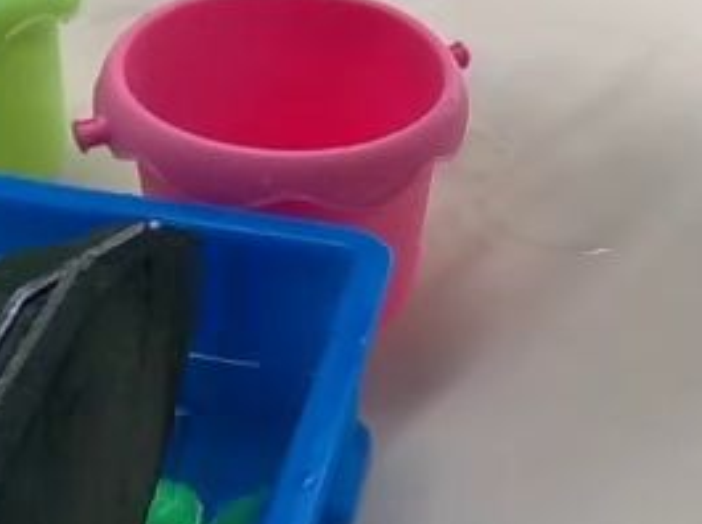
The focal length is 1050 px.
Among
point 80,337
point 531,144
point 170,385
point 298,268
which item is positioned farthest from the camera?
point 531,144

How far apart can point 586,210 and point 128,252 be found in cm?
33.9

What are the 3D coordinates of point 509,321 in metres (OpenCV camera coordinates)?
(0.055, 0.021, 0.358)

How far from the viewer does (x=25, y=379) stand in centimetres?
6.8

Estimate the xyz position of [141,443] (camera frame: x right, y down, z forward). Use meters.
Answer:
(-0.017, 0.015, 0.088)

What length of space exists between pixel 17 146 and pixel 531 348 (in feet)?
0.62

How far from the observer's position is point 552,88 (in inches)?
18.37

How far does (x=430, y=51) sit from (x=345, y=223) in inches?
2.88

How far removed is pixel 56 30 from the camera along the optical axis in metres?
0.37

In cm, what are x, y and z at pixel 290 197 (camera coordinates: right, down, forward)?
(-1.6, -1.7, 28.2)

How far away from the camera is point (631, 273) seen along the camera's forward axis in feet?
1.24

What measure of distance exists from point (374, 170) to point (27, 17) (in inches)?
5.42

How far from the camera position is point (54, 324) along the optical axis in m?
0.07

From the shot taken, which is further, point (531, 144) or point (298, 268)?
point (531, 144)

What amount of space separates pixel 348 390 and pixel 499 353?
0.12m

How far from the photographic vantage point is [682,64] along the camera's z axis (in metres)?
0.48

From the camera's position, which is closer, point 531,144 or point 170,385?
point 170,385

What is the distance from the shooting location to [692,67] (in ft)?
1.59

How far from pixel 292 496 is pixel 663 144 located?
0.948 ft

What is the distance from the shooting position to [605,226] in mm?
398

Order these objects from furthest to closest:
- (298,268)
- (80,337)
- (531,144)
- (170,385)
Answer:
(531,144)
(298,268)
(170,385)
(80,337)

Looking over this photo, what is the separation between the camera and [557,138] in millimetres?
437
